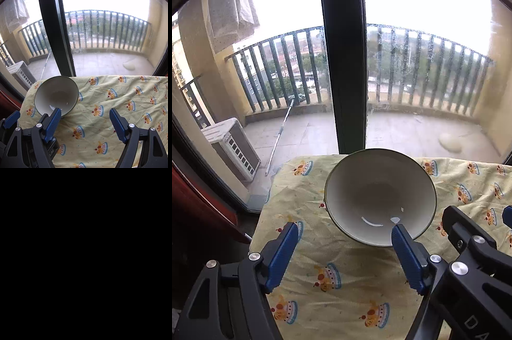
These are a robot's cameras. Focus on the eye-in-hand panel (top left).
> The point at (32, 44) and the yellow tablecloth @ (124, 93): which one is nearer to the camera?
the yellow tablecloth @ (124, 93)
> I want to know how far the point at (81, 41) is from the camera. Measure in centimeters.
38.4 cm
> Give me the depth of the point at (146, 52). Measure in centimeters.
39.0 cm
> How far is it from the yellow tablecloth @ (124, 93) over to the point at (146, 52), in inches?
15.7 in
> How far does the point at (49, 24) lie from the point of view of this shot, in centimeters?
23.9 cm
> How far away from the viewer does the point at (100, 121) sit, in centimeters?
20.5 cm
